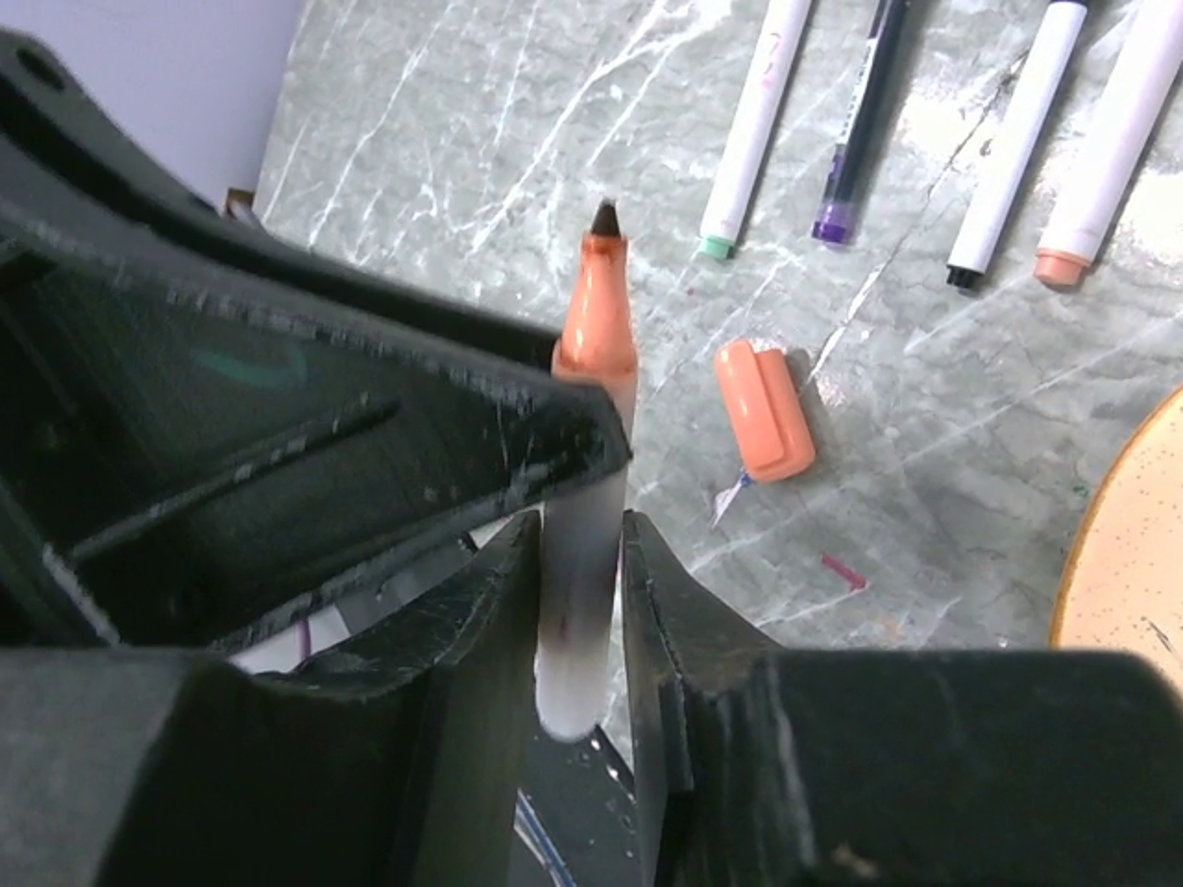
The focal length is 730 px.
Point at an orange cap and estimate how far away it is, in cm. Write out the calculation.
Pixel: (762, 401)
Edges: (742, 341), (786, 476)
Size in the image = sqrt((786 - 742)^2 + (476 - 341)^2) = 142 px
Real size ≈ 4.6 cm
Distance from the camera = focal length * real size / size in the image = 730 * 4.6 / 142 = 23.6 cm
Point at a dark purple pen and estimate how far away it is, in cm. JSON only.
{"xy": [836, 217], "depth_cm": 22.4}
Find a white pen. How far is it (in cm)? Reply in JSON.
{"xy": [753, 143], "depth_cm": 24.5}
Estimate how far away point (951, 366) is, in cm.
20.6
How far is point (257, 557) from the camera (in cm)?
11.9
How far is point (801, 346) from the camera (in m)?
0.240
